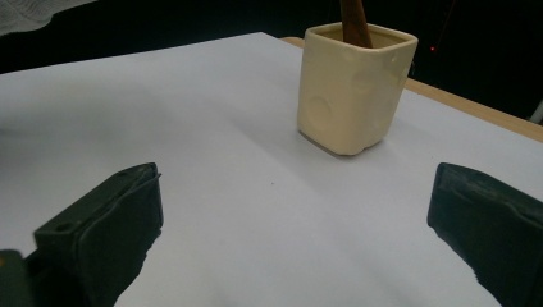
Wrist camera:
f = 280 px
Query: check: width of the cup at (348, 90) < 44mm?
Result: No
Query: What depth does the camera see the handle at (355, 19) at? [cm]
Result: Maybe 24.3cm.
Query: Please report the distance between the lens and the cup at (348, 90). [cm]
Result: It's 23.4cm away.
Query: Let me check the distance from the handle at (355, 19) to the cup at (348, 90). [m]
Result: I get 0.065m.
